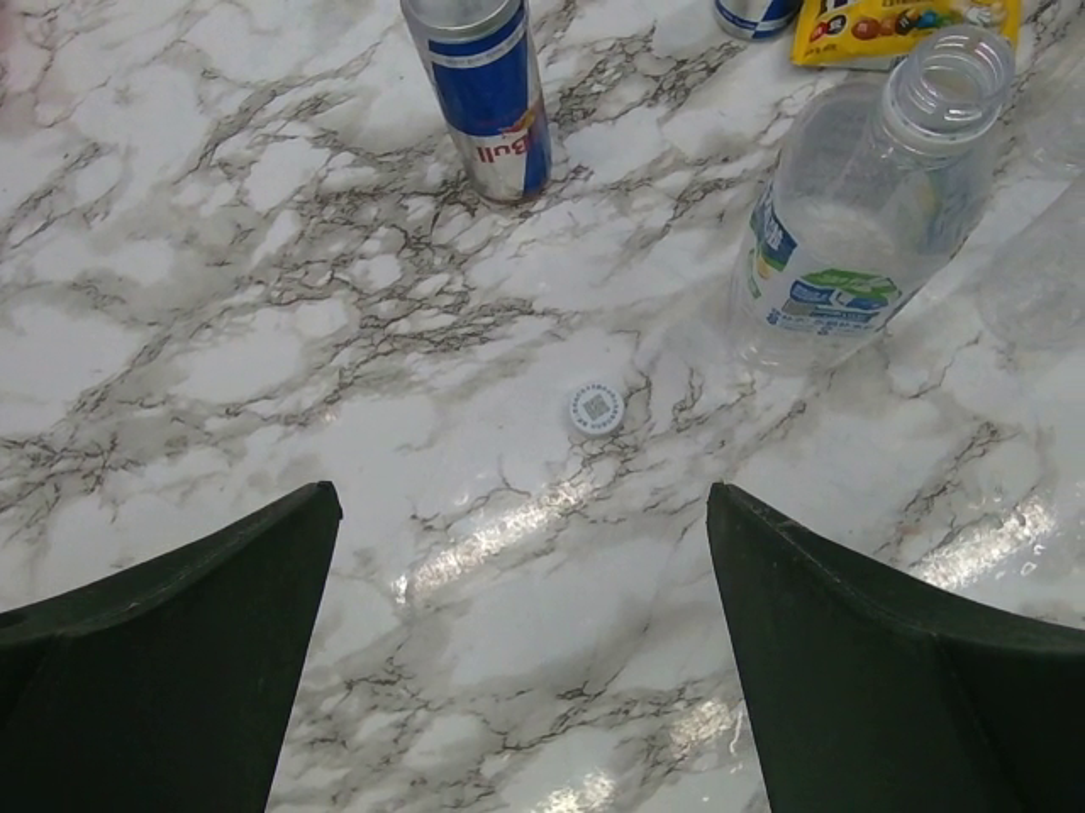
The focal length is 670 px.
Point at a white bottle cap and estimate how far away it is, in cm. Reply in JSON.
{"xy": [597, 405], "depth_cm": 36.1}
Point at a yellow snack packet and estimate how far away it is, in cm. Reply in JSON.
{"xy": [841, 33], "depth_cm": 36.9}
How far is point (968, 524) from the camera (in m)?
0.331
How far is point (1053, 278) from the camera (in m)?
0.352
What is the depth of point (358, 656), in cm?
34.8
